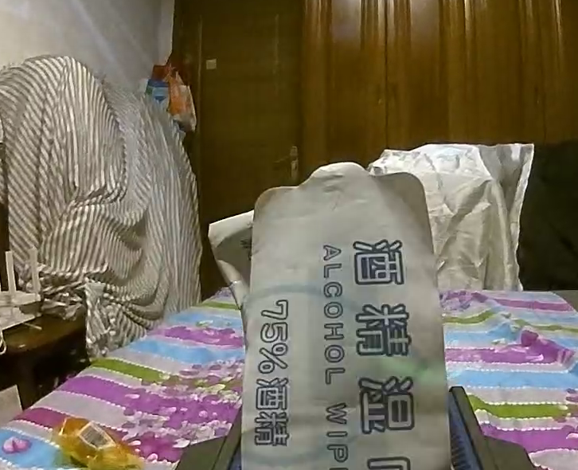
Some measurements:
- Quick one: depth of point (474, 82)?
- 6.6 ft
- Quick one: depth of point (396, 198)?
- 0.4 ft
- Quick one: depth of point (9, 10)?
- 5.0 ft
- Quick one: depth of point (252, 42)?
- 8.9 ft
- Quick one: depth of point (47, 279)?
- 4.5 ft
